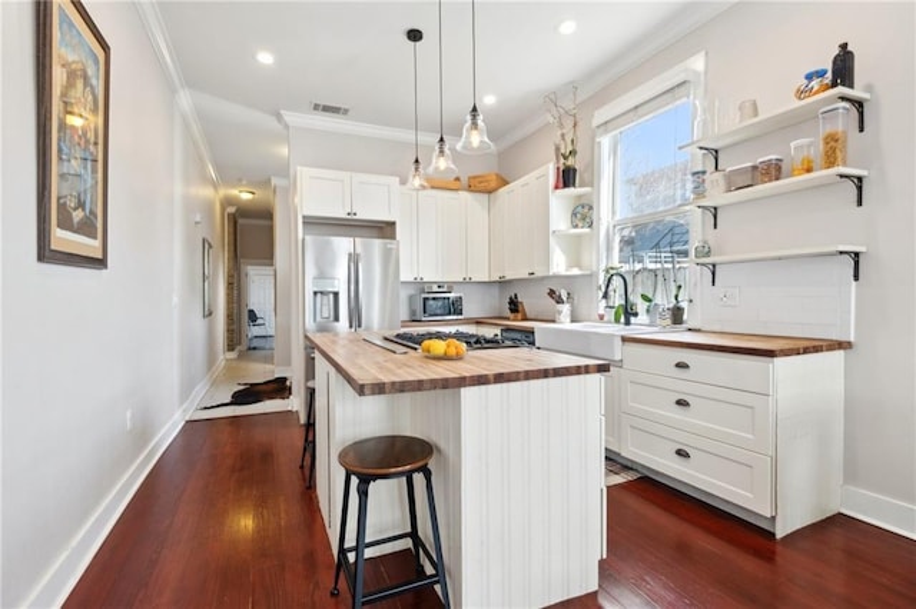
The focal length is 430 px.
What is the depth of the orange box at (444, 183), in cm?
478.3
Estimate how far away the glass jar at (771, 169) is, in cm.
241.6
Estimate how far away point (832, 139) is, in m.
2.127
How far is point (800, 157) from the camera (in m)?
2.260
